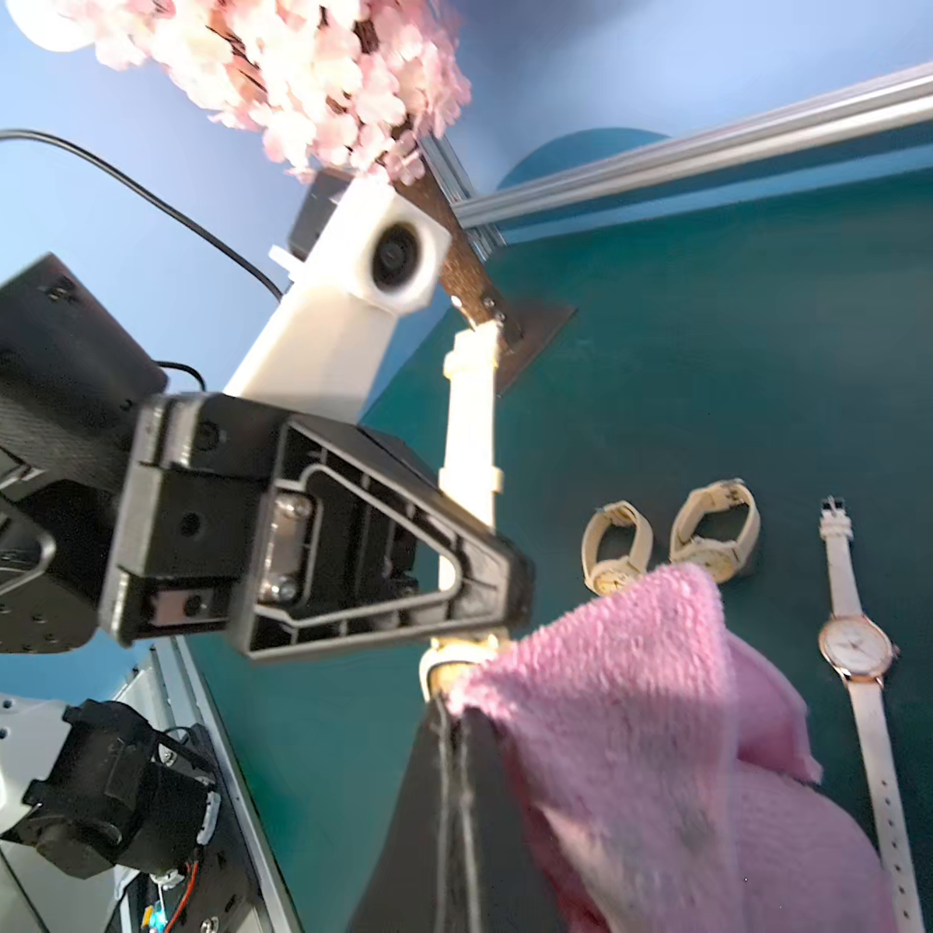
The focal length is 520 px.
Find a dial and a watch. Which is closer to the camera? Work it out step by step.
Dial: pixel (855, 643), depth ≈ 27.2 cm
Watch: pixel (694, 546), depth ≈ 33.4 cm
Depths: 27.2 < 33.4
Answer: dial
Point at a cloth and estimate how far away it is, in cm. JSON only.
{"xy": [684, 685], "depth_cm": 10.2}
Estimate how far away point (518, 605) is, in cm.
12.1
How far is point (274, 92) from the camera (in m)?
0.47
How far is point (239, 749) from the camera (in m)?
0.49
